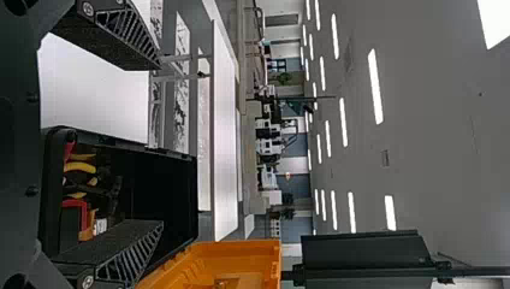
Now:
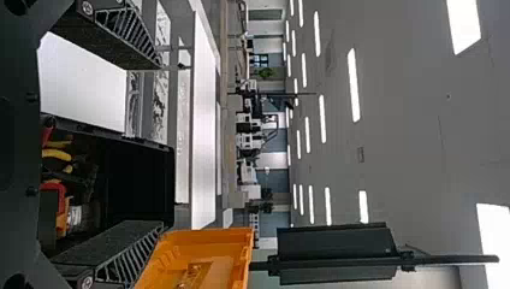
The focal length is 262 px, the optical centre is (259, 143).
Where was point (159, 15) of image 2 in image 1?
[178, 26]
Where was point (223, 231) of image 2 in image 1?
[249, 243]
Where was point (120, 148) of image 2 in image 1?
[144, 159]
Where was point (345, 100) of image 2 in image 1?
[367, 102]
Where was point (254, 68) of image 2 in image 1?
[272, 73]
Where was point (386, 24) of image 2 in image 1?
[408, 22]
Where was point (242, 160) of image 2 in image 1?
[262, 166]
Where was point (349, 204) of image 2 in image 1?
[375, 209]
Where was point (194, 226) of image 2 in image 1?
[217, 235]
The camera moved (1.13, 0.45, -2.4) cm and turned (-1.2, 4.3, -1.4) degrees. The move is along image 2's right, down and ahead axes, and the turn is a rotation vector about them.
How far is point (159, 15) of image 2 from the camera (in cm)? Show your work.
In image 1: (178, 26)
Lens distortion: small
Without the rotation = (178, 26) rotated by (1.2, -4.3, 1.4) degrees = (158, 14)
Parallax in x = 158 - 159 = -1 px, too small to triangulate
Depth ≈ 275.9 cm
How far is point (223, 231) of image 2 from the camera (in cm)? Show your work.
In image 1: (249, 243)
Lens distortion: small
Without the rotation = (249, 243) rotated by (1.2, -4.3, 1.4) degrees = (227, 237)
Parallax in y = 237 - 231 = 6 px, too small to triangulate
Depth ≈ 56.7 cm
